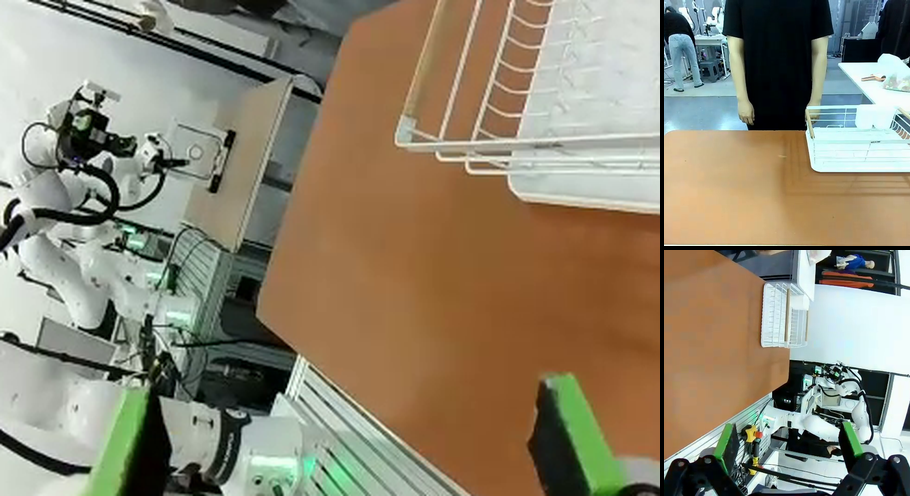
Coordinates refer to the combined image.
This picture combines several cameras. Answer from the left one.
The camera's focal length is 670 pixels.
From where the picture was taken, the table near (597, 317) is about 49.4 cm away.
Between the table near (597, 317) and the spot at pixel (234, 339), the distance is 178.2 cm.
In this image, the depth of the spot at pixel (482, 350) is roughly 61.7 cm.
